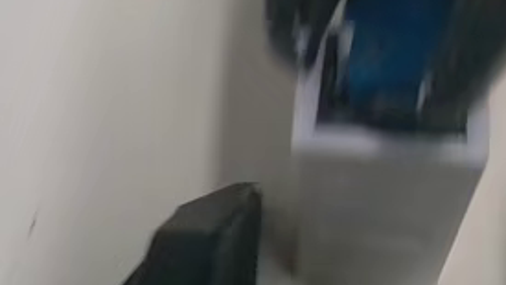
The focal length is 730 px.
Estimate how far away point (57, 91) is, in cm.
11.3
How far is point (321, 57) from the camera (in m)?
0.077
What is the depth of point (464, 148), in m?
0.074
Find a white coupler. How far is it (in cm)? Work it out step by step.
Position in the image: (385, 192)
Edge pixels: (293, 176), (469, 202)
Span in the image = sqrt((469 - 293)**2 + (202 - 176)**2) = 178 px
Physical span ~ 1.9 cm
Distance = focal length * physical span / span in the image = 730 * 1.9 / 178 = 7.8 cm
